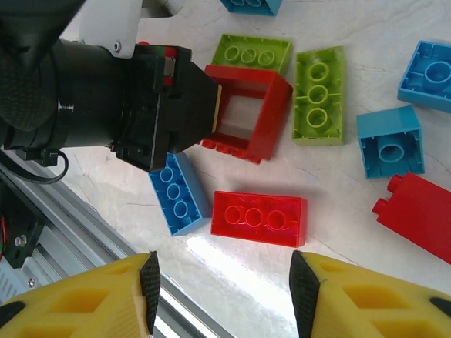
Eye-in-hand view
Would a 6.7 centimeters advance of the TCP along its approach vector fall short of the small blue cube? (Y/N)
Y

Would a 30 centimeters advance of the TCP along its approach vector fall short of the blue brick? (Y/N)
N

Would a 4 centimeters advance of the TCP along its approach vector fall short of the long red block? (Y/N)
Y

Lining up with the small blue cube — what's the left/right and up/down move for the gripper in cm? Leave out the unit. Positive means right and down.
(9.6, -0.3)

